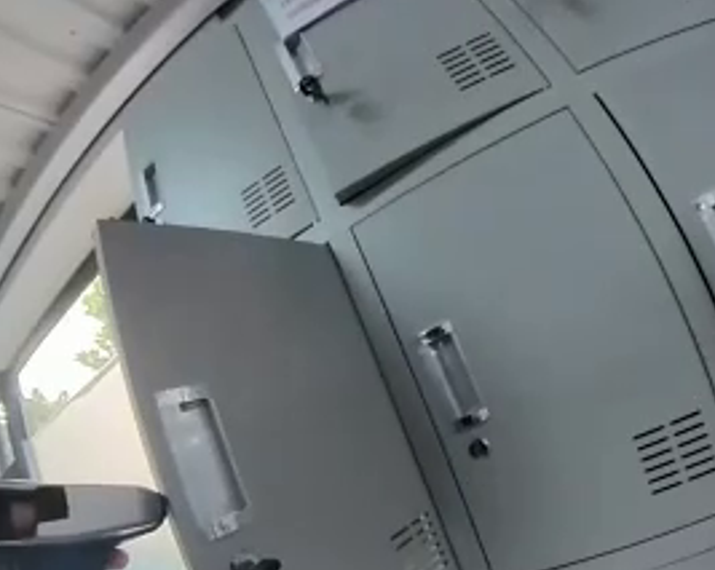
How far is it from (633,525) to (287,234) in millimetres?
490

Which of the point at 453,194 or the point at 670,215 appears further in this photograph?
the point at 453,194

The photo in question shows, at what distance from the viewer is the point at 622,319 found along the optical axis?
32.7cm

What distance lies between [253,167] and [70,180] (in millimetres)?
1614

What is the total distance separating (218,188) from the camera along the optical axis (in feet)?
1.858

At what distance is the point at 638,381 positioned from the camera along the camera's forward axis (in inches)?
12.16

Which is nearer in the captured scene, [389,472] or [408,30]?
[389,472]

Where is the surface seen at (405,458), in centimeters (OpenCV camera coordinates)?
(4.8, 17.2, 37.6)

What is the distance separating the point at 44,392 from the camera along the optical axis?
2.180 meters

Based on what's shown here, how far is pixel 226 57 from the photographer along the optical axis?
2.063ft

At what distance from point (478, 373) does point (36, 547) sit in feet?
1.211

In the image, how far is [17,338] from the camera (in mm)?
2196

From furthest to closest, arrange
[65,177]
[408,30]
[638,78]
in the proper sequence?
[65,177]
[408,30]
[638,78]

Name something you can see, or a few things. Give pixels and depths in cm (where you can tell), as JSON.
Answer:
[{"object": "open door", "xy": [231, 434]}, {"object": "closed doors", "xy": [598, 357], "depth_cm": 33.0}]

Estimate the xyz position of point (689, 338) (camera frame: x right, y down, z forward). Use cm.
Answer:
(29.3, 3.1, 29.7)

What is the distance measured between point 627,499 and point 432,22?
0.560m

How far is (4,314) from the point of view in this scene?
6.474 feet

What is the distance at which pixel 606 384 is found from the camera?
1.053 feet
